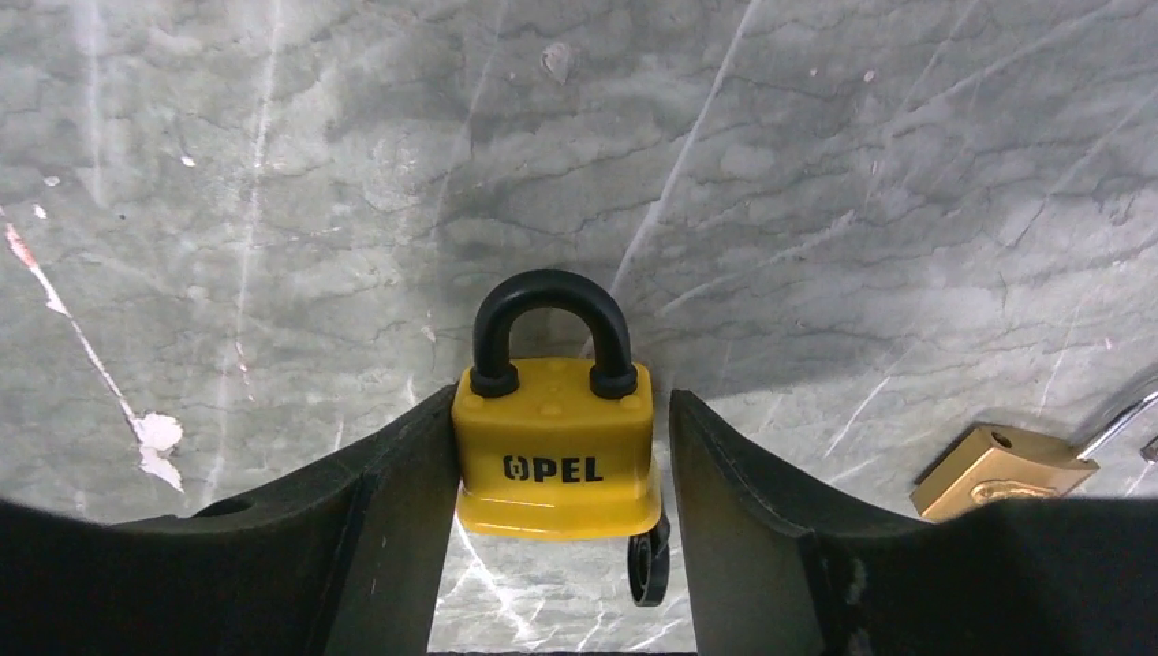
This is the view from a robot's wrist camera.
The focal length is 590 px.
Would you mind estimating how wide the yellow padlock is in centimetres? Round it. Tell me briefly.
The width of the yellow padlock is 4 centimetres.
What's the distance to the yellow padlock from the camera position in centimetres? Round it. Tell me briefly.
The z-distance from the camera to the yellow padlock is 13 centimetres.
